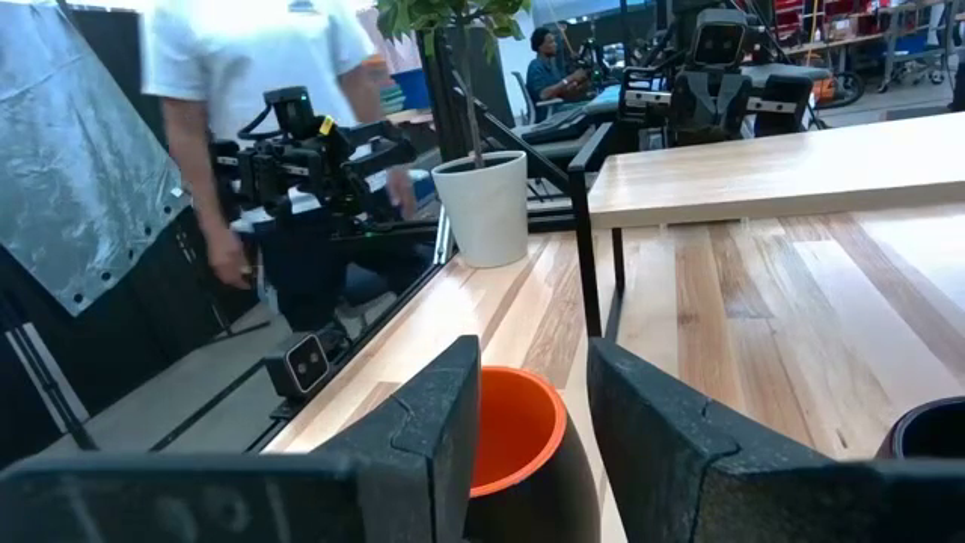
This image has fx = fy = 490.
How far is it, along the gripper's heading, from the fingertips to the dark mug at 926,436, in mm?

about 49 mm

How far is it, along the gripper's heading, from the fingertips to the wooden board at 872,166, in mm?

about 228 mm

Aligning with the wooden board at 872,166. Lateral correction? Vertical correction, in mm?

right 240 mm / up 10 mm

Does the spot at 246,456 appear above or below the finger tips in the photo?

below

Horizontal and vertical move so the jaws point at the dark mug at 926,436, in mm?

right 148 mm / down 61 mm

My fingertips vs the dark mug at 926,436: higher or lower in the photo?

higher

